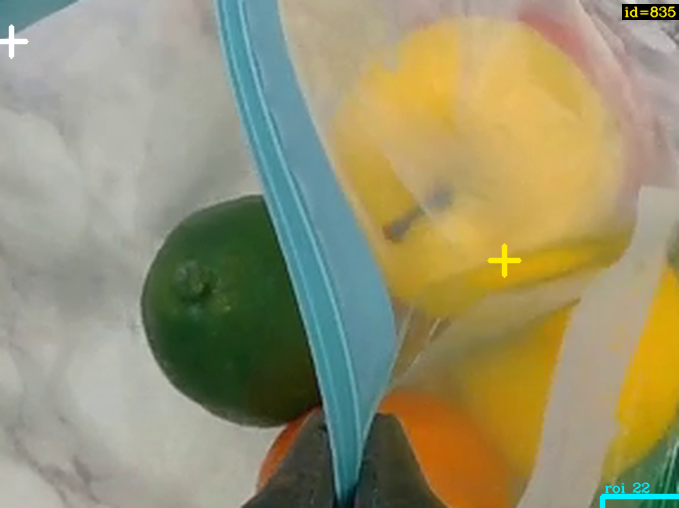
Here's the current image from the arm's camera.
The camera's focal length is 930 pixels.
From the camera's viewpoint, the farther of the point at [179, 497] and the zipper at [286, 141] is the point at [179, 497].
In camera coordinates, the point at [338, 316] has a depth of 12 cm.
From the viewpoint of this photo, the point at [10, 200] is 45 cm away.
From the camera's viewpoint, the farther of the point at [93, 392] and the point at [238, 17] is the point at [93, 392].
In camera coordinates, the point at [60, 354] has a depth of 43 cm.
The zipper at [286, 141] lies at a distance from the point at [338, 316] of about 2 cm.
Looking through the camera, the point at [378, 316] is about 12 cm away.
